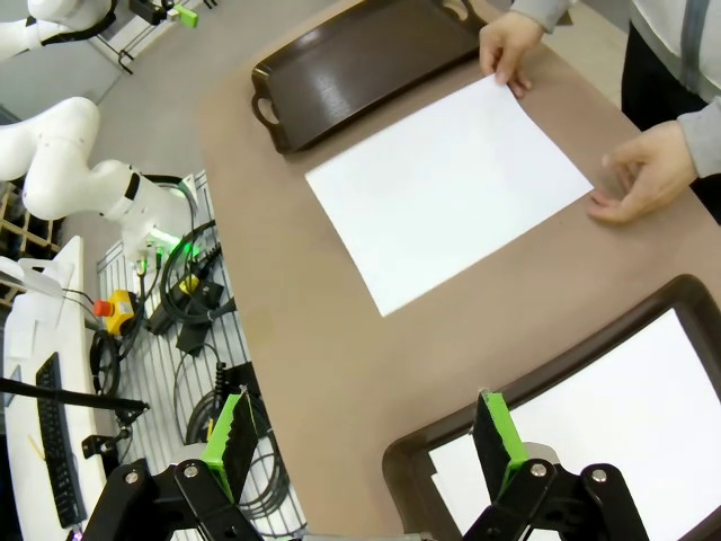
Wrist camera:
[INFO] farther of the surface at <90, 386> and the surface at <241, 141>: The surface at <90, 386>
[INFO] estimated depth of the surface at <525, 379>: 38.5 cm
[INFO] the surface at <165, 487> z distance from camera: 9.0 cm
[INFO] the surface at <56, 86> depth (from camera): 297.1 cm
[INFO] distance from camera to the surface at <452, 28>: 57.9 cm
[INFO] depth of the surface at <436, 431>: 38.4 cm
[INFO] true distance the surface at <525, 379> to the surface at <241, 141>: 59.7 cm
